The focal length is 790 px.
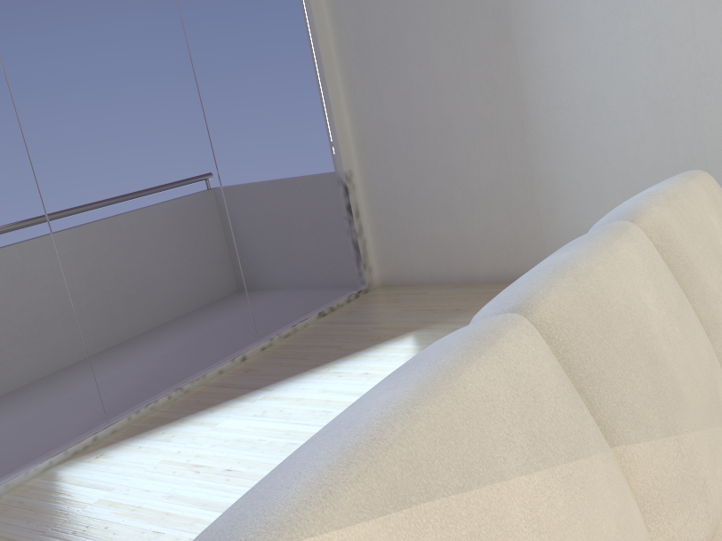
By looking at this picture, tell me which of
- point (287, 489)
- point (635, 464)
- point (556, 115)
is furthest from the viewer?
point (556, 115)

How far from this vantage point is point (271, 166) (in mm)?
4362

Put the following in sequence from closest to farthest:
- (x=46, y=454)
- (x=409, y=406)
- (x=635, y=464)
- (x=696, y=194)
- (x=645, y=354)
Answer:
(x=409, y=406) < (x=635, y=464) < (x=645, y=354) < (x=696, y=194) < (x=46, y=454)

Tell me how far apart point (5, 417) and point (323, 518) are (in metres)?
2.74

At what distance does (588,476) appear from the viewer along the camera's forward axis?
38.7 inches

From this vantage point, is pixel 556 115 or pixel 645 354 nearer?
pixel 645 354

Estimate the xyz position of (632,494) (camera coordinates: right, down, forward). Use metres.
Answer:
(0.39, 0.32, 1.10)

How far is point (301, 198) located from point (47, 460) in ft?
6.68

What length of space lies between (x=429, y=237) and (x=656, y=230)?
3200 millimetres

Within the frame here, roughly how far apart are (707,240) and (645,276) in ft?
1.42

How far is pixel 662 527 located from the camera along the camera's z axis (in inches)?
45.0

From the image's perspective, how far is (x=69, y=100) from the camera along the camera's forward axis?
336 centimetres

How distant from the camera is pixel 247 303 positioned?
13.7 feet

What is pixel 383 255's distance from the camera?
502cm

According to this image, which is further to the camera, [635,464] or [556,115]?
[556,115]

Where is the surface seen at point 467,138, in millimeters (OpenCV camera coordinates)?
(603, -750, 4468)

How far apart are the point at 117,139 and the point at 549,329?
2.83 metres

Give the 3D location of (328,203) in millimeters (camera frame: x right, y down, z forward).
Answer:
(-194, -400, 4764)

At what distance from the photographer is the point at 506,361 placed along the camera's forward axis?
98cm

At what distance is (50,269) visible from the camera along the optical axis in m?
3.25

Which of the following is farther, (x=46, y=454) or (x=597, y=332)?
(x=46, y=454)

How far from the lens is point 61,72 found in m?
3.33

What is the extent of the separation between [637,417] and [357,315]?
337 centimetres
